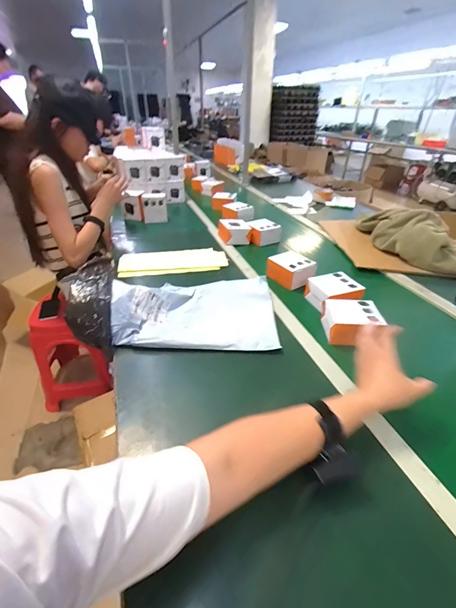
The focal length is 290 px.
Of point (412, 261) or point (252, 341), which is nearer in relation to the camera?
point (252, 341)

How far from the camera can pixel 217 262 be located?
3.139ft

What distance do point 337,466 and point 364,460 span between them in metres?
0.04

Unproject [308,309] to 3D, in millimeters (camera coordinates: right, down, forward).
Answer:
(231, 17, 841)

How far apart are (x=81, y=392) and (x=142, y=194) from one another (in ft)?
2.95

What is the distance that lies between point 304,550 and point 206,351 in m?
0.36

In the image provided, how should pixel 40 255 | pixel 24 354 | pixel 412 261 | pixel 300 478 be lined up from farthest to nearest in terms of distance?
pixel 24 354 > pixel 40 255 > pixel 412 261 > pixel 300 478

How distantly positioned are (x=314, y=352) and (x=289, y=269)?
0.932 ft

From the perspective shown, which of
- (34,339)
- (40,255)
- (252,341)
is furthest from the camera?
(34,339)

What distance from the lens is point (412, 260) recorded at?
0.89m

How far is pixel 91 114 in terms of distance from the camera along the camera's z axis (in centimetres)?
92.0

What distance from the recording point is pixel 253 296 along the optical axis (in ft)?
2.49

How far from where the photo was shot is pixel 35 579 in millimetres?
173

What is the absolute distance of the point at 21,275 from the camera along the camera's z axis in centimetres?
161.6

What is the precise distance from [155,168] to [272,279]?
880 millimetres

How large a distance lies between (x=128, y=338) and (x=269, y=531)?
16.97 inches

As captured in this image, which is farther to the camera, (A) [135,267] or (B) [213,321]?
(A) [135,267]

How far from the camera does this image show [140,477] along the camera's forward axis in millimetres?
269

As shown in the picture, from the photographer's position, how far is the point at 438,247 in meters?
0.85

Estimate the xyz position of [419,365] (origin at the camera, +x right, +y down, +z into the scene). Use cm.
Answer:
(50.9, 16.2, 77.7)

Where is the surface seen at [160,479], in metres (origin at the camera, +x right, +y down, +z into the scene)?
(-0.064, 0.167, 0.278)

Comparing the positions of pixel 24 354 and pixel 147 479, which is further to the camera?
pixel 24 354

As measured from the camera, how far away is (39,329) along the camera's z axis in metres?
1.15
